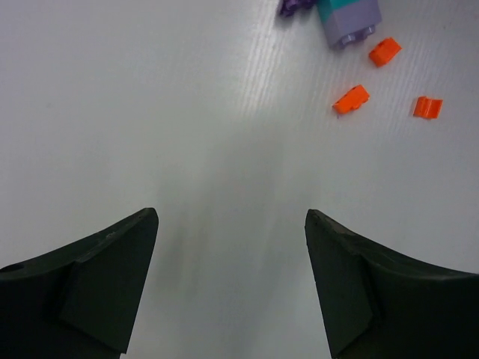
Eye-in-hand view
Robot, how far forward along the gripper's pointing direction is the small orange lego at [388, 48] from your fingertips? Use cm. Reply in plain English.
The small orange lego at [388, 48] lies ahead of the gripper tips, along the gripper axis, by 14.5 cm.
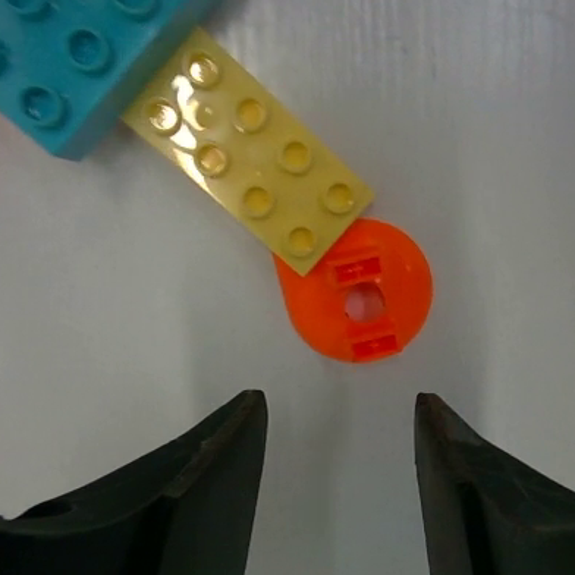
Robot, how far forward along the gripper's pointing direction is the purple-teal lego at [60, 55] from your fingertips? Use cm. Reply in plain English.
The purple-teal lego at [60, 55] lies ahead of the gripper tips, along the gripper axis, by 4.6 cm.
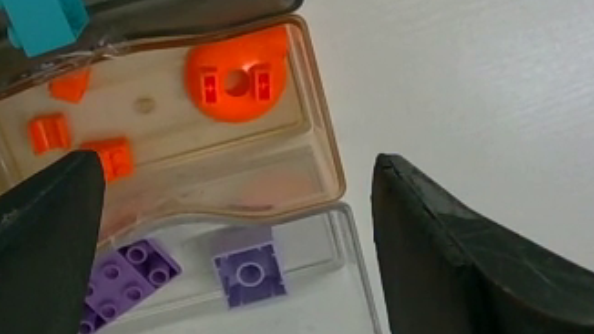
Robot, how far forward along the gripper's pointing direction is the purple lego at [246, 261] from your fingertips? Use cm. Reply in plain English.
The purple lego at [246, 261] lies ahead of the gripper tips, along the gripper axis, by 7.2 cm.
